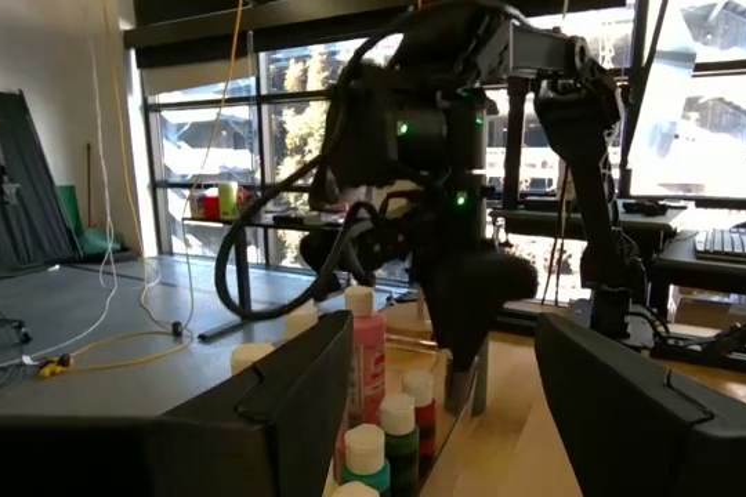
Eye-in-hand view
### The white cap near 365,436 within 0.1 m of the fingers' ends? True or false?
false

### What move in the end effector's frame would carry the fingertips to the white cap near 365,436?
0.036 m to the left, 0.166 m down, 0.146 m forward

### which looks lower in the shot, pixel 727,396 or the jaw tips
pixel 727,396

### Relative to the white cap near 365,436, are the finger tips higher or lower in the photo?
higher

